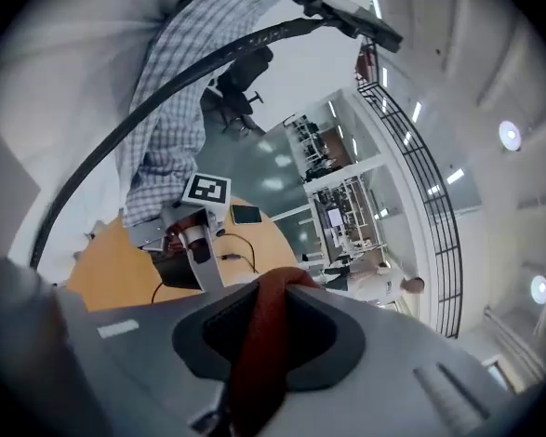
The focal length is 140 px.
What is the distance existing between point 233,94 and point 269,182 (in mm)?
1420

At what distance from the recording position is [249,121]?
6.170 ft

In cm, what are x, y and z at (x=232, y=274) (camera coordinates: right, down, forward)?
(-13.1, 18.0, 42.3)

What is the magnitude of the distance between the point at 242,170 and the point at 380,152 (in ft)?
10.82

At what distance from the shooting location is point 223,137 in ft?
5.54

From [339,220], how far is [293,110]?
2160 mm

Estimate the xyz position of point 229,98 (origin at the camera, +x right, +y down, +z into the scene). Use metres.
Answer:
(-0.500, -1.377, 1.270)

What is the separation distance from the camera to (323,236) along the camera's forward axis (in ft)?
5.02

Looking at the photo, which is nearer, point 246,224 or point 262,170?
point 246,224

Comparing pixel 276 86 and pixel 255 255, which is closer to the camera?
pixel 255 255

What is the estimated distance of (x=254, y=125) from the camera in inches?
77.98

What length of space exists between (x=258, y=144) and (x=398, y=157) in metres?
3.19

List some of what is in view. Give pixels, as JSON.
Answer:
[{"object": "cloth", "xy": [261, 346]}]

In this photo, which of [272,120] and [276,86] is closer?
[276,86]

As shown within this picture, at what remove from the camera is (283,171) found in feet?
9.85

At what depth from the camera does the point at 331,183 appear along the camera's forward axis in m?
3.49

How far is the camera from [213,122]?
62.42 inches

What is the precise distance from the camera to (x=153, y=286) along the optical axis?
0.769ft
